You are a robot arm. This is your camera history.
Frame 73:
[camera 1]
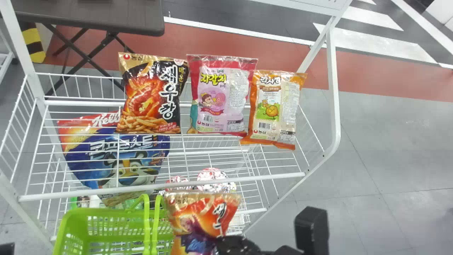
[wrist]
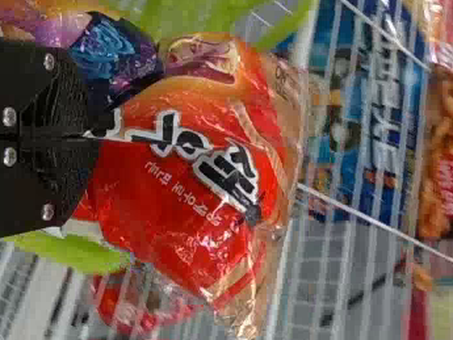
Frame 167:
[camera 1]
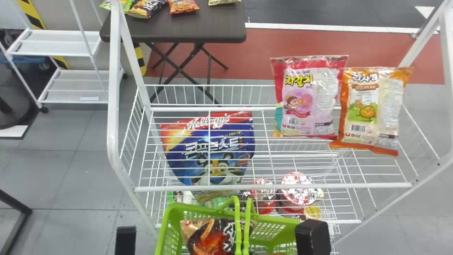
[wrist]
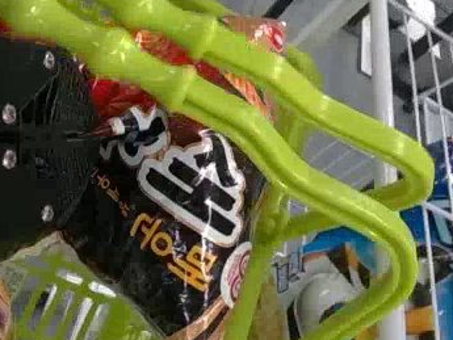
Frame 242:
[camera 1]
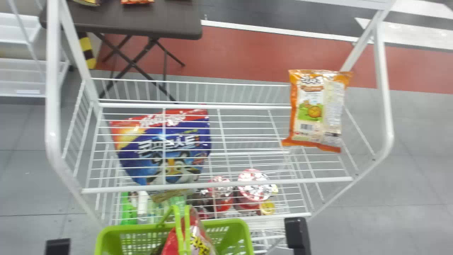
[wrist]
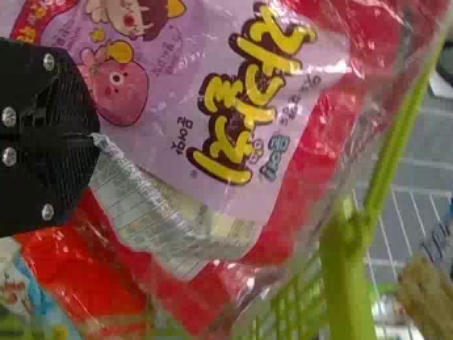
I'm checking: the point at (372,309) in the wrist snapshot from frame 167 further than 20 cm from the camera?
No.
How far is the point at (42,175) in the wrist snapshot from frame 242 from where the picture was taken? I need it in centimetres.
15.1 cm, roughly.
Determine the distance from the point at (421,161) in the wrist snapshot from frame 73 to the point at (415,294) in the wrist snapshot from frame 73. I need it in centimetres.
Just about 10.9 cm.
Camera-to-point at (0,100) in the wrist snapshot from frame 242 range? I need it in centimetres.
Roughly 13.1 cm.
